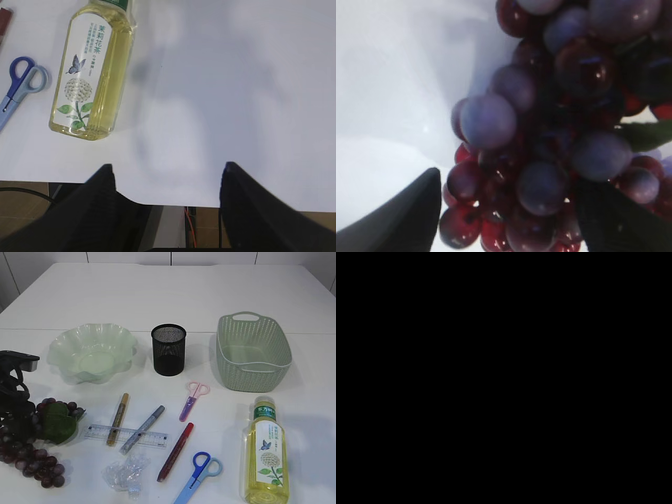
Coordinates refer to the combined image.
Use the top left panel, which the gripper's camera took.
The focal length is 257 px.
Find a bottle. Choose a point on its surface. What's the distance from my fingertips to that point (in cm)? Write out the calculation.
Where the fingertips would meet: pixel (166, 170), depth ≈ 12.1 cm
Bottle: pixel (95, 73), depth ≈ 26.3 cm
Forward = object depth - fingertip depth = 26.3 - 12.1 = 14.2 cm
Right of the fingertips ≈ -7.4 cm
Down from the fingertips ≈ -6.9 cm
Total distance = sqrt(forward^2 + right^2 + down^2) = sqrt(14.2^2 + (-7.4)^2 + (-6.9)^2) = 17.4 cm
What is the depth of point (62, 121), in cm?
26.7
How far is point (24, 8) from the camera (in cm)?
33.0
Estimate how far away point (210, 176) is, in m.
0.32
